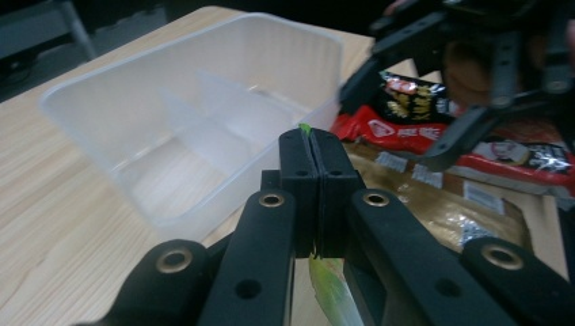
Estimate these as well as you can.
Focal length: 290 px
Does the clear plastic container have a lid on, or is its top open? The container has no lid on and its top is open.
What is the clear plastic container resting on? A light wooden table
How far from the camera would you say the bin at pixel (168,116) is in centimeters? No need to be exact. 31 cm
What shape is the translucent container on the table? It is roughly rectangular, with rounded corners.
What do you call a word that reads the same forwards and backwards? A palindrome
